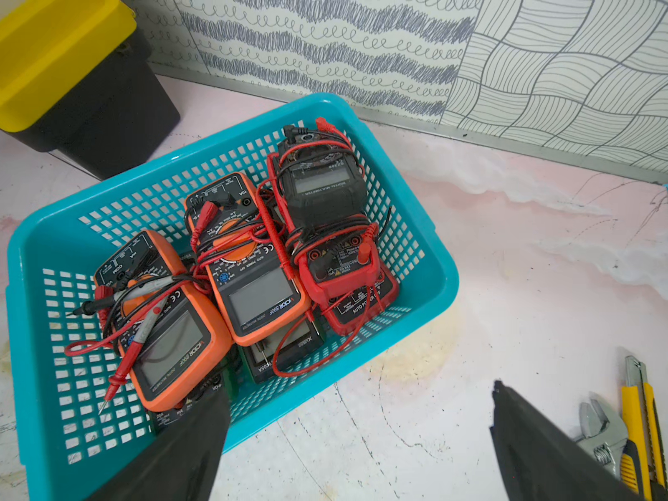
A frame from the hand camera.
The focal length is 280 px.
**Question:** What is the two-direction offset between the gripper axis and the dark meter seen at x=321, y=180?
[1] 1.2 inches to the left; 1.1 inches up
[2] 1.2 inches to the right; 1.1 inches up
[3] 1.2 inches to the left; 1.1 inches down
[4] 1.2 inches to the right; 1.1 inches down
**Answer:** 1

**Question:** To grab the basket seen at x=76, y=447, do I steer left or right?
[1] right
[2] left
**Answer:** 2

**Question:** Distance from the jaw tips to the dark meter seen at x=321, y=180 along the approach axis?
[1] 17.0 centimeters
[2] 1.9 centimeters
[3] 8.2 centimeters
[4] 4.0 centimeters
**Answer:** 1

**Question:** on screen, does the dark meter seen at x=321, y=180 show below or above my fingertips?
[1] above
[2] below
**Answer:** 1

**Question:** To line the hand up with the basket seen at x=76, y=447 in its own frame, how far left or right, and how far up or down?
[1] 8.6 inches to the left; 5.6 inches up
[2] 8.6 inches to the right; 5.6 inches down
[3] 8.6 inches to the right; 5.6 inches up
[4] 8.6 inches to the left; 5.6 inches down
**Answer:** 4

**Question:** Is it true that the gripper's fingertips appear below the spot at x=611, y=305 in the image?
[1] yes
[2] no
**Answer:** 1

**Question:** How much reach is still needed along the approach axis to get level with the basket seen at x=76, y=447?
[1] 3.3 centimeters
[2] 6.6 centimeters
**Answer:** 2

